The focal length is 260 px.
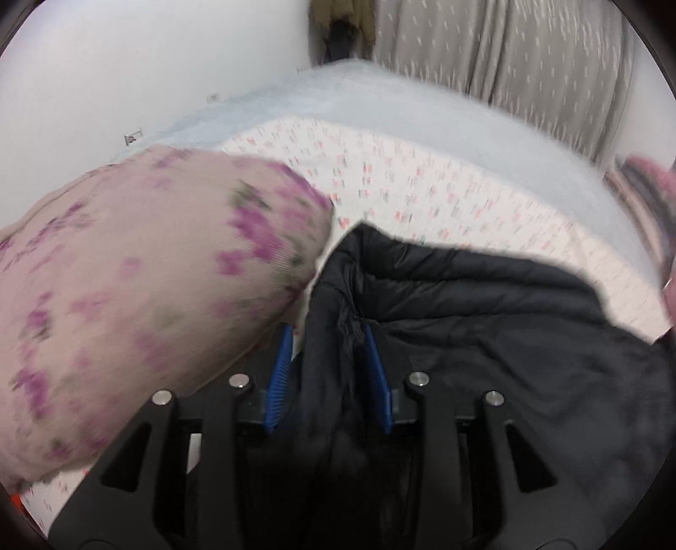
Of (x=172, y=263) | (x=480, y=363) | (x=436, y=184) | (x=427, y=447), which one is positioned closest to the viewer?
(x=427, y=447)

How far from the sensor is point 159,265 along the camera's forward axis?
0.327 feet

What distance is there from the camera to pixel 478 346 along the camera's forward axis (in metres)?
0.155

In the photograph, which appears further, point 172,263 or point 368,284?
point 368,284

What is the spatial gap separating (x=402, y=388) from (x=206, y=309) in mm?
85

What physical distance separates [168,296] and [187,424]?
5.7 centimetres

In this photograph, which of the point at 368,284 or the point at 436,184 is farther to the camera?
the point at 436,184

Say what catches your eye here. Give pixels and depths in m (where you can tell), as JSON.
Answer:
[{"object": "flower-print sheet", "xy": [380, 181]}, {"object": "floral pink-and-purple pillow", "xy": [140, 296], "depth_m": 0.091}, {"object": "pale blue blanket", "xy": [380, 97]}, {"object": "black puffer jacket", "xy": [464, 321], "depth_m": 0.165}]

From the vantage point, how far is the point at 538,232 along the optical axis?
272 millimetres

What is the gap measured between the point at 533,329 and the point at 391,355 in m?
0.161

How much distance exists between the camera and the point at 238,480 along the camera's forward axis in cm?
4.0

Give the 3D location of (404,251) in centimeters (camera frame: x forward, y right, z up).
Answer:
(17.1, 5.1, 1.3)

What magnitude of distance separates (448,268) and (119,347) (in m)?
0.202

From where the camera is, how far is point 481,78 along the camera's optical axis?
48.16 inches

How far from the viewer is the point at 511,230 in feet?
0.885

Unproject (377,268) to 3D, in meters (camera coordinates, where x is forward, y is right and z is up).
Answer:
(0.170, 0.032, 0.002)

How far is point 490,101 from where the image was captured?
1319 millimetres

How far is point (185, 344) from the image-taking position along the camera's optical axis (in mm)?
99
